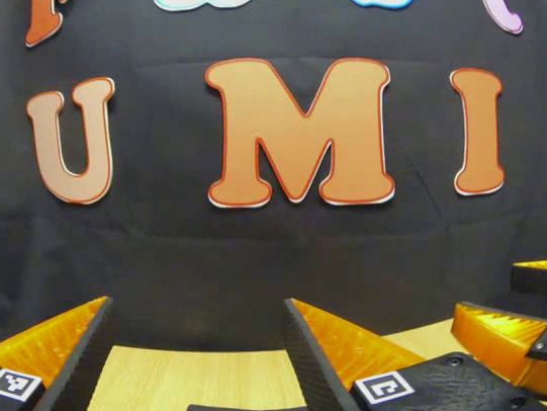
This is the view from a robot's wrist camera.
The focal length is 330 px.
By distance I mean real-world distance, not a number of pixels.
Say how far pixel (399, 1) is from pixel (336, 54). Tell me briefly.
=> Around 25.3 centimetres, point to point.
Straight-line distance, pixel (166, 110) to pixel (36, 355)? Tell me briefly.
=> I'd say 62.6 centimetres.
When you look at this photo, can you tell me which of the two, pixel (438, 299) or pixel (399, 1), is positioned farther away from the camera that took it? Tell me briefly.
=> pixel (438, 299)
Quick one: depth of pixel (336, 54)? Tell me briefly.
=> It's about 60.4 centimetres away.
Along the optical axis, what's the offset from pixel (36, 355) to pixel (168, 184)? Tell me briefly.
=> Pixel (168, 184) is farther by 56.7 centimetres.
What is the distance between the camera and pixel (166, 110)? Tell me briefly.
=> Approximately 61.4 centimetres.
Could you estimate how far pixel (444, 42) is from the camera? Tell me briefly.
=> Around 60.7 centimetres.
